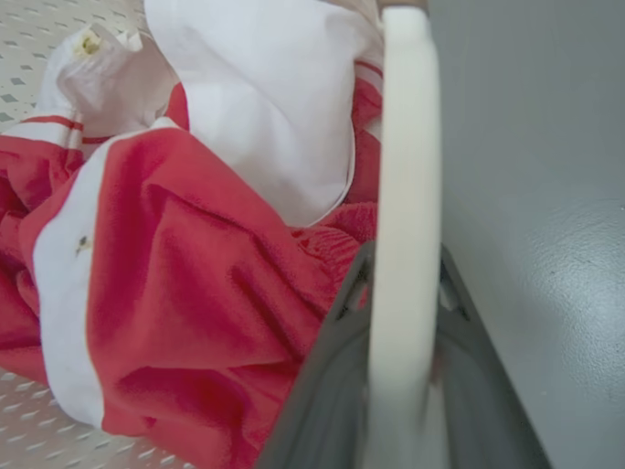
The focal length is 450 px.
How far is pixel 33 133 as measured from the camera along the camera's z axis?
211mm

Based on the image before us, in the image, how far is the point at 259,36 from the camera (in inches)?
6.34

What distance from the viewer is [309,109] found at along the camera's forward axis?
6.51 inches

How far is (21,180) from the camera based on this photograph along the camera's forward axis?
21.6cm

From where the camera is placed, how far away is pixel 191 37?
0.172 metres

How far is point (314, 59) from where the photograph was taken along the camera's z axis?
0.520 ft

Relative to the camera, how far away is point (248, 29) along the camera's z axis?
0.531ft

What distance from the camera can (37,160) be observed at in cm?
20.9
